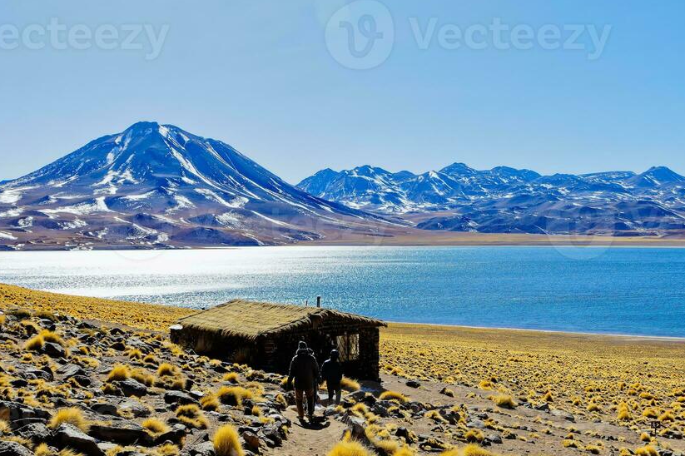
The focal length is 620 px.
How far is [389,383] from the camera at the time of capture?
94.1 ft

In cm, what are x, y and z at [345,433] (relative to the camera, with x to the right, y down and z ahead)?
(12, 489, 1462)

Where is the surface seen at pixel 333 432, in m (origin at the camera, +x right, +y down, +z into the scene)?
(-0.19, 5.42, 16.29)

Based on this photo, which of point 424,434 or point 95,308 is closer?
point 424,434

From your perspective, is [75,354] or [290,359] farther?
[290,359]

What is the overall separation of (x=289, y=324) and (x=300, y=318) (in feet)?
1.99

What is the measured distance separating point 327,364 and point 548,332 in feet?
185

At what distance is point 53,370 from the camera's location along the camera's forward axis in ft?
57.0

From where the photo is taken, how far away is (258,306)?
31.0m

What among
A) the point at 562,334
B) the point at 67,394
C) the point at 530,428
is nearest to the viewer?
the point at 67,394

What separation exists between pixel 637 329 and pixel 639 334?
135 inches

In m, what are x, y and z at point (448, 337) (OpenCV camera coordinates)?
(11.23, 11.62, 63.82)

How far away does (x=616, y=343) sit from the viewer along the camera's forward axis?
60.4 meters

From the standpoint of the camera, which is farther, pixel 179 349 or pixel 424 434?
pixel 179 349

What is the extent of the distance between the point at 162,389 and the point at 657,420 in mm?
19748

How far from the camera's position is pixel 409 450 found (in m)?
14.2

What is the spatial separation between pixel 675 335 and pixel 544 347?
21493 millimetres

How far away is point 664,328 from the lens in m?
72.2

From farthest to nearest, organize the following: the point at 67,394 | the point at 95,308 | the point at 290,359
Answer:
the point at 95,308 → the point at 290,359 → the point at 67,394

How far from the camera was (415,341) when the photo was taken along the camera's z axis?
180ft

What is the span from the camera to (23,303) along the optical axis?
137 feet

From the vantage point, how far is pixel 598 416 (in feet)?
82.7

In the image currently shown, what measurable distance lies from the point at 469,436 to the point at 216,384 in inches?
329
